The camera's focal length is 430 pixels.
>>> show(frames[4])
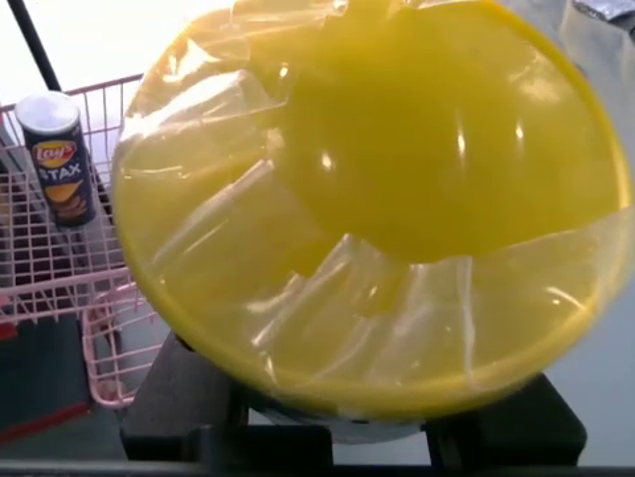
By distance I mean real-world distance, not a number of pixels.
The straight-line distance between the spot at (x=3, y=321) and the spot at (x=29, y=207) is 247 mm.
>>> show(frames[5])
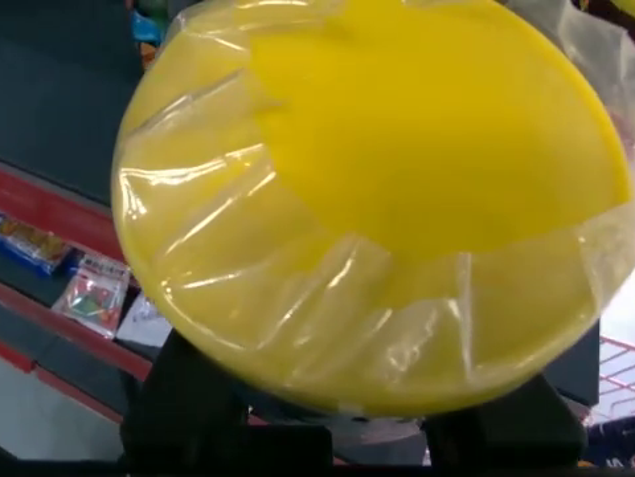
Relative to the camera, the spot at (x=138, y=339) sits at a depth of 680 mm.
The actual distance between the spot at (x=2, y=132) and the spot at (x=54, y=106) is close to 52 mm.
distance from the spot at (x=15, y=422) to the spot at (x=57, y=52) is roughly 975 mm
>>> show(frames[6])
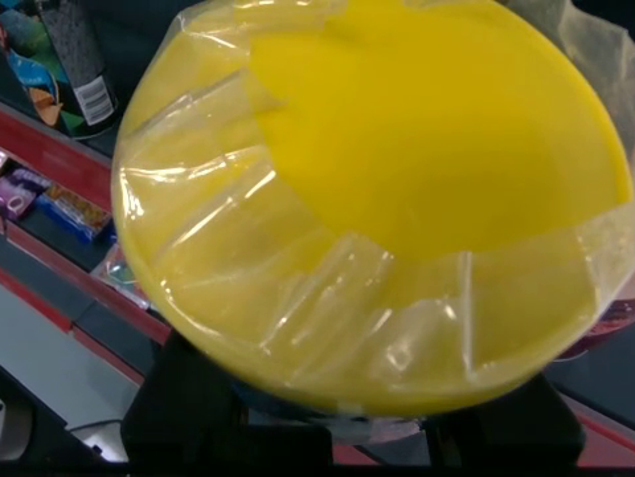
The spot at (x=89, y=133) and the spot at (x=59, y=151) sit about 33 mm from each other.
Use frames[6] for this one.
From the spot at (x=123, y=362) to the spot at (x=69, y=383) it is 158 mm.
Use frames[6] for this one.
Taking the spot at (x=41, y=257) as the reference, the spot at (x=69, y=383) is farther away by 278 mm.
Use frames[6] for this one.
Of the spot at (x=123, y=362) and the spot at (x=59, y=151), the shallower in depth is the spot at (x=59, y=151).
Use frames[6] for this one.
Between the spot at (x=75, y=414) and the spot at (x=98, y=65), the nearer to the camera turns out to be the spot at (x=98, y=65).
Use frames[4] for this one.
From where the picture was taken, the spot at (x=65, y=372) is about 978 mm away.
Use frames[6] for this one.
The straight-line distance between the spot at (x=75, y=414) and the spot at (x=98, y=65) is 1021 mm.
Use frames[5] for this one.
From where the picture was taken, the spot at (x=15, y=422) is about 1013 mm away.
